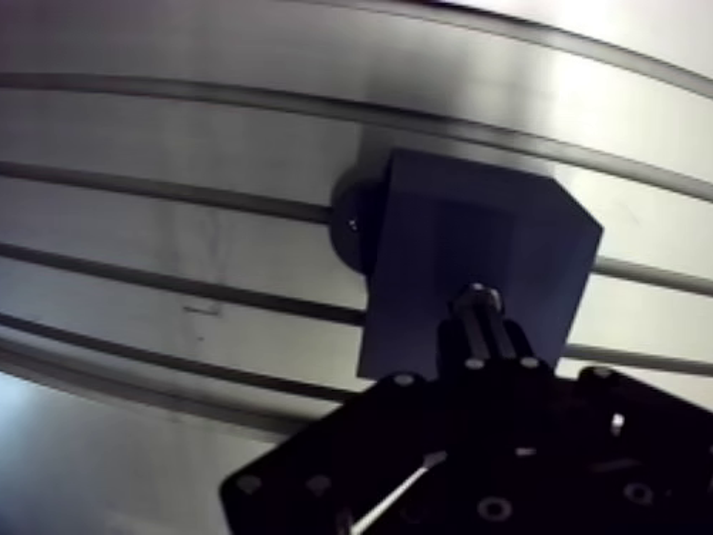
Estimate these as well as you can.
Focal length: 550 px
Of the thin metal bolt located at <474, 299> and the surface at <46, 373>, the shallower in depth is the thin metal bolt located at <474, 299>.
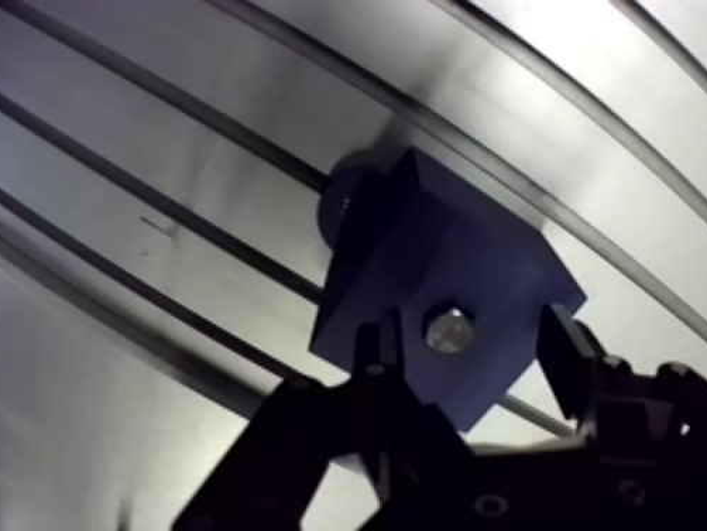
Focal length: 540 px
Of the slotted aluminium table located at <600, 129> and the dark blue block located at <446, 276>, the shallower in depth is the dark blue block.
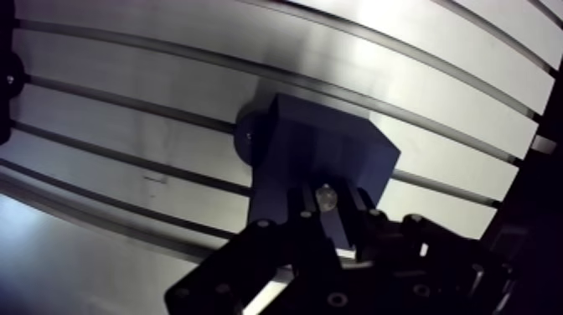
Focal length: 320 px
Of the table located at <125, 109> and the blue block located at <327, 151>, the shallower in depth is the blue block.
